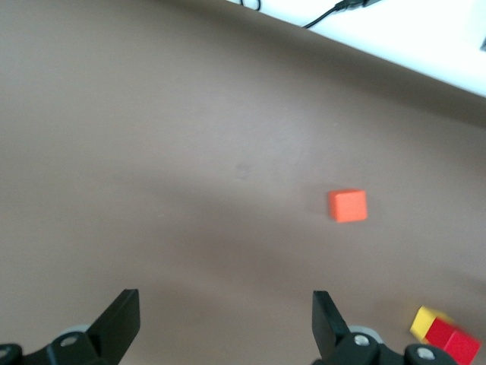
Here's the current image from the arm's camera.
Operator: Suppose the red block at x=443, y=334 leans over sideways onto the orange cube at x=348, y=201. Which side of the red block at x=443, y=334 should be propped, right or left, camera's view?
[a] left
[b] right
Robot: [a]
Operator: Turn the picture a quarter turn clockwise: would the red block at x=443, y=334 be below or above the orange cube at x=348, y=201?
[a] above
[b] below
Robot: [b]
